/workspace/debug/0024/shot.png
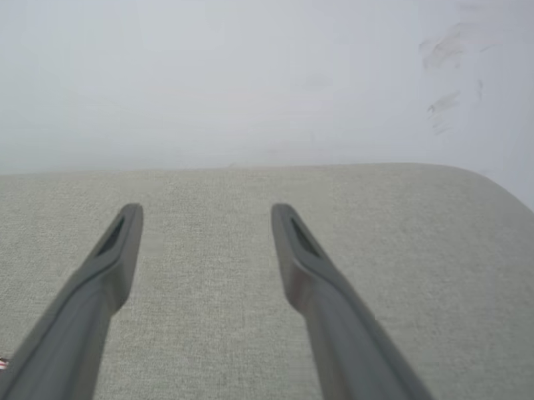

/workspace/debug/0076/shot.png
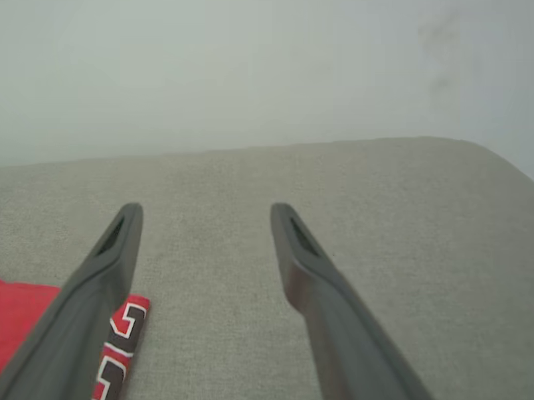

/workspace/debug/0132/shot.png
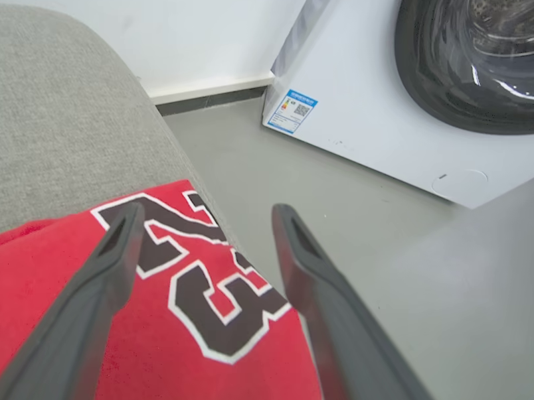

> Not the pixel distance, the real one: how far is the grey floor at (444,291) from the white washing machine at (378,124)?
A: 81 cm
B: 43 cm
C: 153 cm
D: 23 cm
B
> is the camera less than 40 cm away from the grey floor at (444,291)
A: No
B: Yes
A
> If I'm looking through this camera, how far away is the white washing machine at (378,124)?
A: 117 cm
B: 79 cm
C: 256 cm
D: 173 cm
B
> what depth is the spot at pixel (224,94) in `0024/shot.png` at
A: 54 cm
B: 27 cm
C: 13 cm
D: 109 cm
A
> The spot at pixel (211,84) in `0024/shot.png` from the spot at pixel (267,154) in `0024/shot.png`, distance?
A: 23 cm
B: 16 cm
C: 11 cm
B
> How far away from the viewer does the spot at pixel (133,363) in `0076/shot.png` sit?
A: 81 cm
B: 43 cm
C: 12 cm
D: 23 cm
D
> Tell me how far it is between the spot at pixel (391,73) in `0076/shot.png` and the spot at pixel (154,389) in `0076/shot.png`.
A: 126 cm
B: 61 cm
B
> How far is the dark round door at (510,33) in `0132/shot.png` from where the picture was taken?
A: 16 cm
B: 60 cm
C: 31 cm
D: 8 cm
B
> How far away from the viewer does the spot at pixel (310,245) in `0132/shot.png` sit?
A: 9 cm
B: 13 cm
A
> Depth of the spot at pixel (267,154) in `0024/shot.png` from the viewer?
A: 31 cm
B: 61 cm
B
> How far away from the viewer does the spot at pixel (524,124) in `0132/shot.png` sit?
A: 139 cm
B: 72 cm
B
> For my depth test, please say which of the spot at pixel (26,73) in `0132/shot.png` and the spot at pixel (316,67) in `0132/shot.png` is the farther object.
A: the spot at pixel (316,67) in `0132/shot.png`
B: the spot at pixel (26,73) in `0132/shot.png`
A
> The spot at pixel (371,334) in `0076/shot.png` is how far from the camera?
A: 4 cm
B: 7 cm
B
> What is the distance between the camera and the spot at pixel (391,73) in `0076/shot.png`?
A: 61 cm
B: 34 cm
A
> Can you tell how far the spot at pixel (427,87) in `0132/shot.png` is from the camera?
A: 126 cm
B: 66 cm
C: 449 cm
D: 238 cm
B
